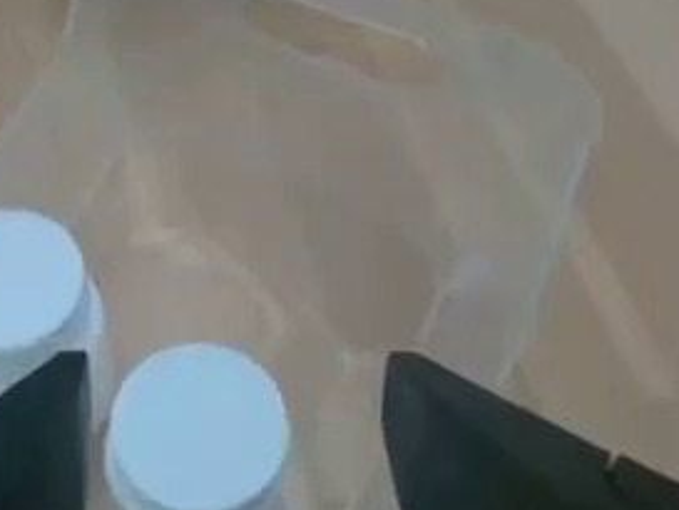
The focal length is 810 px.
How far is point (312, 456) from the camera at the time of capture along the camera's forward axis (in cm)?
23.6

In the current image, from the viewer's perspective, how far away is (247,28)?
319 millimetres

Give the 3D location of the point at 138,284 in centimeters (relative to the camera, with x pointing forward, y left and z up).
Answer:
(25.3, 6.4, -1.0)

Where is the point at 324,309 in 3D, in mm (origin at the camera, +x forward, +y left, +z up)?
(261, 6, -17)

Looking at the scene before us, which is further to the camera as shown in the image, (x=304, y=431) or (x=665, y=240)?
(x=665, y=240)

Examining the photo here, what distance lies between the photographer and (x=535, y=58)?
0.334 metres

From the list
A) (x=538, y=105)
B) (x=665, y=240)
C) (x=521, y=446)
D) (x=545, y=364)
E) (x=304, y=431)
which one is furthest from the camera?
(x=538, y=105)

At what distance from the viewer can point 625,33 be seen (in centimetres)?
34.8

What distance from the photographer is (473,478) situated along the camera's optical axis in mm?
87

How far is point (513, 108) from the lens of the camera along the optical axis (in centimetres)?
31.9

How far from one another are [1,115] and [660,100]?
24.3 cm

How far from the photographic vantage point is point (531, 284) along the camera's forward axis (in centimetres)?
28.0

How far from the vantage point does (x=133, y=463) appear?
0.508 feet

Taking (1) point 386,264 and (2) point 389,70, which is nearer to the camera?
(1) point 386,264

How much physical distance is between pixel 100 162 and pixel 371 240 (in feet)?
0.317

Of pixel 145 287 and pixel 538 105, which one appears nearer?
pixel 145 287

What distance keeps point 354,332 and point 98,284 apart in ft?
0.270

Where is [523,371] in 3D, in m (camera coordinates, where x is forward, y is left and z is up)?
(0.263, -0.054, -0.036)

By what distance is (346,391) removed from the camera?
0.248 metres

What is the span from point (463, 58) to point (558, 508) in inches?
10.77

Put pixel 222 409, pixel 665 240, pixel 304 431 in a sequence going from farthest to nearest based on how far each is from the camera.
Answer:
pixel 665 240 > pixel 304 431 > pixel 222 409

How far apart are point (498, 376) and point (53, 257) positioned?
145mm

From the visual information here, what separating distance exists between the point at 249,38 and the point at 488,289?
0.131 metres
